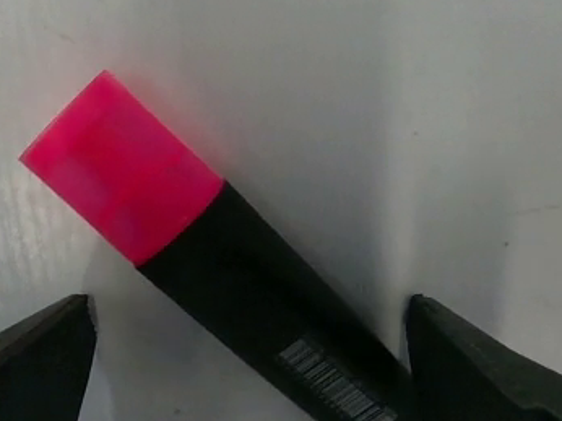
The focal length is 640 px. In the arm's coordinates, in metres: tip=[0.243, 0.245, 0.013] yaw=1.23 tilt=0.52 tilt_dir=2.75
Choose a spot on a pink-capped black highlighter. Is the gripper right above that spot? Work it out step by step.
Pink-capped black highlighter: pixel (104, 155)
Spot straight below the gripper: (247, 309)
Gap right in the image ~ -0.026 m
Gap up in the image ~ 0.041 m
Image right, in the arm's axes = (cos(yaw), sin(yaw)) = (cos(1.23), sin(1.23)) = (0.334, 0.942)
Image up, in the arm's axes = (-sin(yaw), cos(yaw)) = (-0.942, 0.334)
Move = gap right * image right + gap up * image up = -0.026 * (0.334, 0.942) + 0.041 * (-0.942, 0.334) = (-0.047, -0.011) m
Goal = tip + move = (0.243, 0.245) + (-0.047, -0.011) = (0.196, 0.234) m
Length of the move = sqrt((-0.047)**2 + (-0.011)**2) = 0.048 m
Lined up (within 0.02 m)? 0.048 >= 0.02, so no
